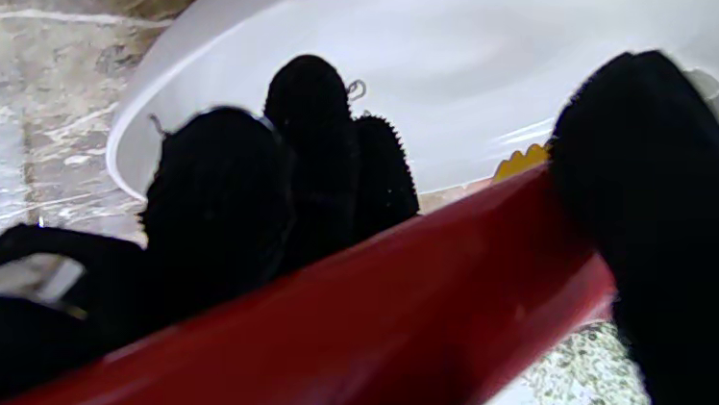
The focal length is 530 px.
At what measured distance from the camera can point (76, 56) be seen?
0.166 metres

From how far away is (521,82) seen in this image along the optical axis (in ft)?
0.859

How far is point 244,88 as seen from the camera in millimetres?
199

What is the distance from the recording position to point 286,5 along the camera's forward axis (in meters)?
0.103

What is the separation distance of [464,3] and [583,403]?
18.36 inches

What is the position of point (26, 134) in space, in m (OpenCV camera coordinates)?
(-0.145, -0.030, 0.213)

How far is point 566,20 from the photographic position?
211 millimetres

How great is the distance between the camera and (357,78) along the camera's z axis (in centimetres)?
22.0

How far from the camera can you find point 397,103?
25.7 cm

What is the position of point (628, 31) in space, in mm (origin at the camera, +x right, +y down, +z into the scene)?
(107, -69, 222)

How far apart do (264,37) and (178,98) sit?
39 millimetres

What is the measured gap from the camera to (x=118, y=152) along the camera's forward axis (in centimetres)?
16.2

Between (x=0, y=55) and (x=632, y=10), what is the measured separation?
0.735 ft

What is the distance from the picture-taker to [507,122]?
29.9cm

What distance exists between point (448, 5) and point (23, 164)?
8.38 inches

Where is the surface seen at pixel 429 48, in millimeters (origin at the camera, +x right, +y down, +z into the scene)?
(27, -61, 211)

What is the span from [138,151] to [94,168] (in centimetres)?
11.2
